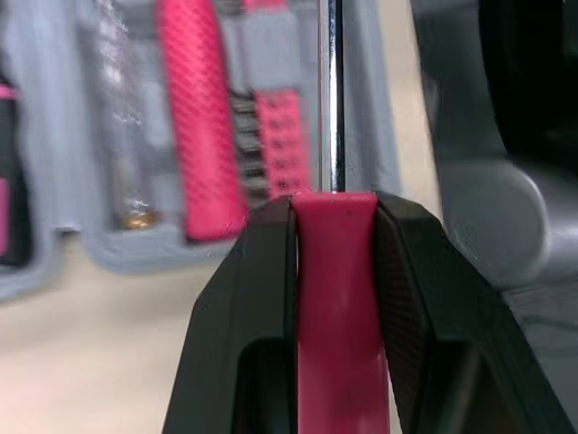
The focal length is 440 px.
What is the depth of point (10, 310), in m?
0.17
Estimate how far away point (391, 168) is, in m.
0.17
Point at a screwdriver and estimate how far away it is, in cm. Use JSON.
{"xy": [136, 213], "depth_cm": 16.3}
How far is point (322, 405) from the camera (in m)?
0.08
